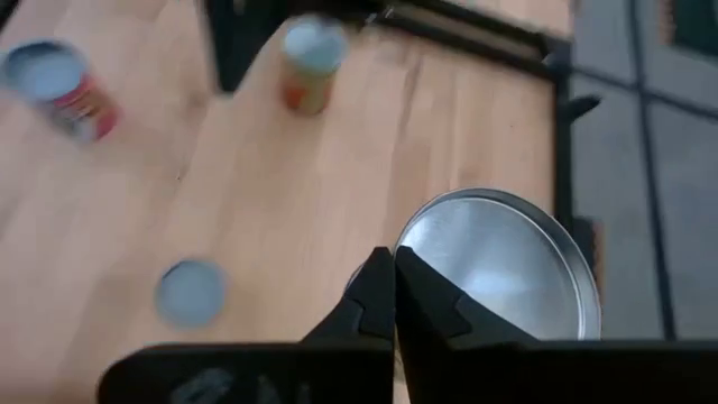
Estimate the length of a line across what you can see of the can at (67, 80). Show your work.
Real size: about 6.5 cm
Opposite edges: (41, 113), (83, 61)
Apparent size = sqrt((83 - 41)^2 + (113 - 61)^2) = 67 px
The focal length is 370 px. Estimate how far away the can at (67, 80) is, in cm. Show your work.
Distance from the camera = focal length * real size / apparent size = 370 * 6.5 / 67 = 35.9 cm
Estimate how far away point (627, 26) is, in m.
1.953
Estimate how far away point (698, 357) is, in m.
0.034
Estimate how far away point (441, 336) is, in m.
0.060
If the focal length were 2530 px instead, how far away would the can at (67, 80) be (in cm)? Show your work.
Distance from the camera = focal length * real size / apparent size = 2530 * 6.5 / 67 = 245.4 cm
